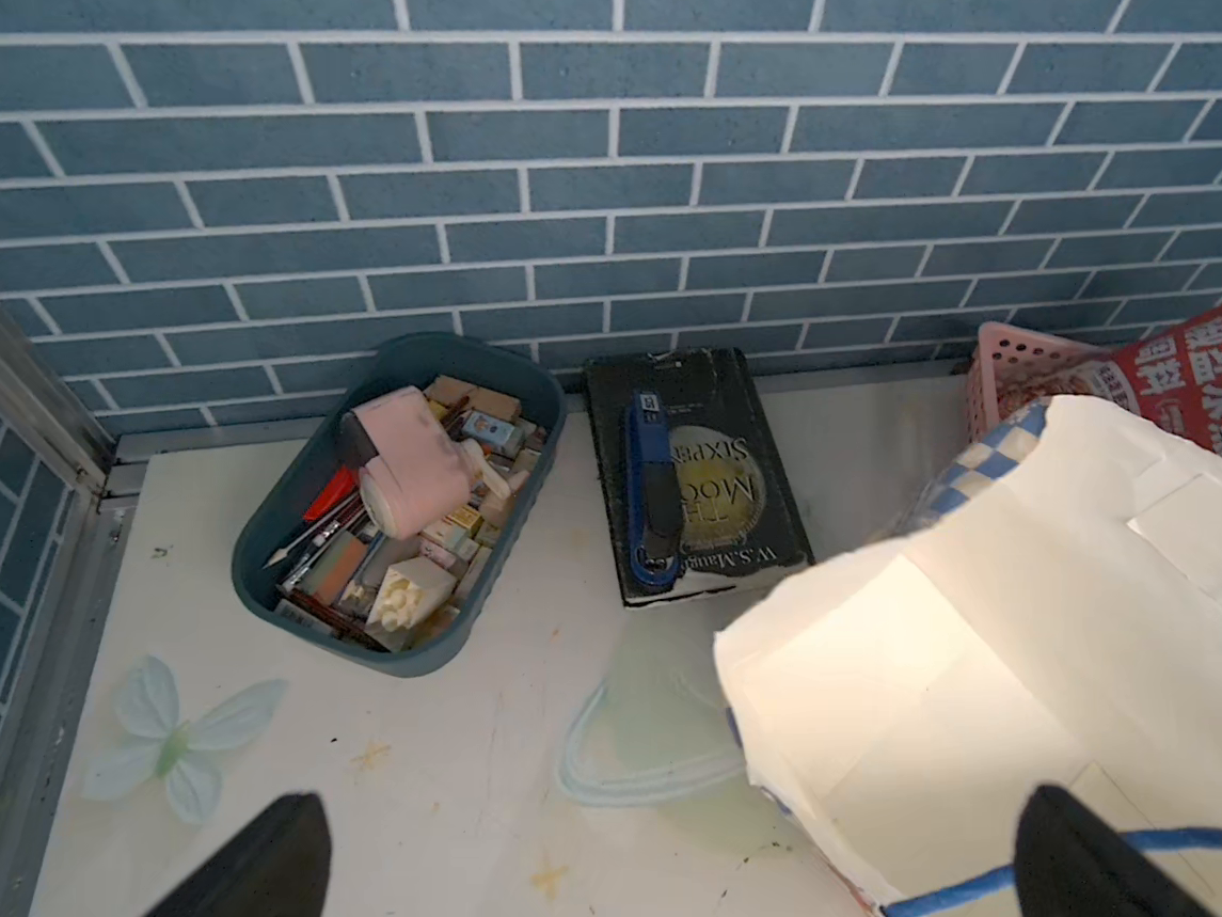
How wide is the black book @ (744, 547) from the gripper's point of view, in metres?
That'd be about 0.150 metres.
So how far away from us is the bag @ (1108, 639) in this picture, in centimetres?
About 30.6 centimetres.
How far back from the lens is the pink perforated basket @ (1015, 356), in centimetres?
That's 65.0 centimetres.
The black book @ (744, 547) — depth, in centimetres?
55.4 centimetres from the camera.
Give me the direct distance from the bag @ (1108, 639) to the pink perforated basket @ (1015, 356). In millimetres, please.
They're about 389 millimetres apart.
